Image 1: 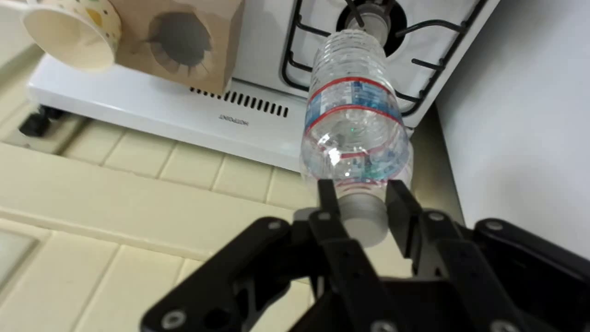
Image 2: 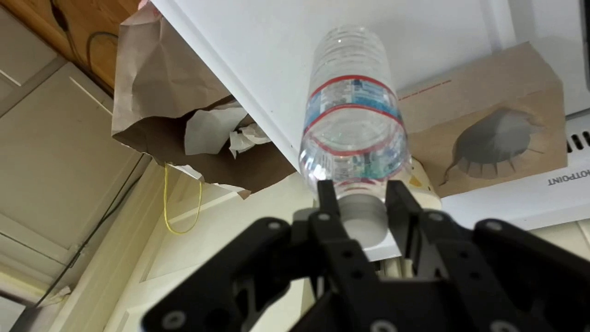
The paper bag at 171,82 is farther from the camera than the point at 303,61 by 20.4 centimetres.
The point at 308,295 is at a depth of 55.8 centimetres.
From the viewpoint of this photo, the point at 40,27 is 152.2 centimetres away.
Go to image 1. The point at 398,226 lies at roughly 14.8 centimetres from the camera.
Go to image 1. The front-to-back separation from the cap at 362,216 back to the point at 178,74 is 27.2 centimetres.
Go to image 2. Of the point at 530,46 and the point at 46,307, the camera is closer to the point at 530,46.
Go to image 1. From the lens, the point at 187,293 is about 8.7 centimetres away.
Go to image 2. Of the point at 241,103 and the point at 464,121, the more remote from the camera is the point at 241,103.
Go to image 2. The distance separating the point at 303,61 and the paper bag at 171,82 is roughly 29.9 centimetres.
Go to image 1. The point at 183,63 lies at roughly 42.2 centimetres from the camera.
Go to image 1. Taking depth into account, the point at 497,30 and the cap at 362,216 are 47.9 centimetres apart.
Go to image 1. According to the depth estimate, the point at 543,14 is 42.1 centimetres from the camera.
